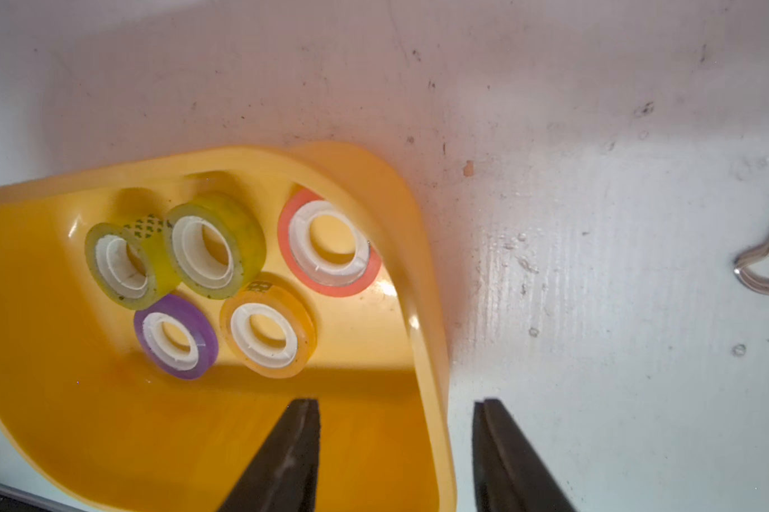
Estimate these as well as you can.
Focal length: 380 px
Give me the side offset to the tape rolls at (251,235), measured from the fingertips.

Left by 76 millimeters.

